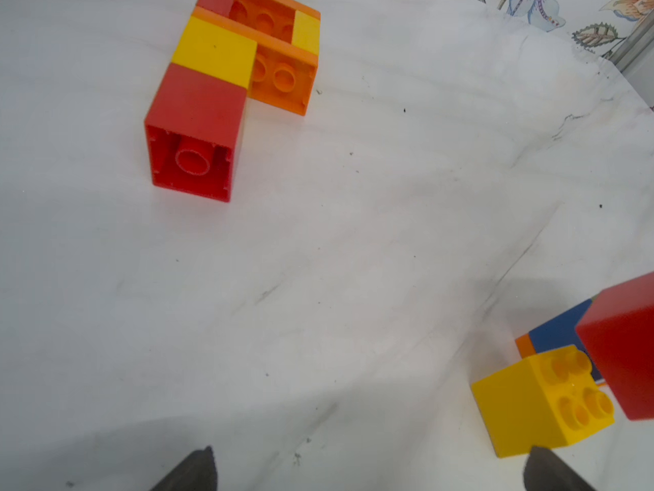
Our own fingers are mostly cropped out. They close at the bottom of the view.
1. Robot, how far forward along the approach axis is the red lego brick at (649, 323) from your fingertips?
Close to 0.3 inches.
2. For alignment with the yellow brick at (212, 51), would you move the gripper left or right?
Left.
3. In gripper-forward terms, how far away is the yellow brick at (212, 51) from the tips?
Roughly 4.8 inches.
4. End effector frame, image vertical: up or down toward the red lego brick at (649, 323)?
Looks like up.
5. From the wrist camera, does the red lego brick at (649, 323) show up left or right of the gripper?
Right.
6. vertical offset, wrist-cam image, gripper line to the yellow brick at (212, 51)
Nudge it 4.1 inches up.
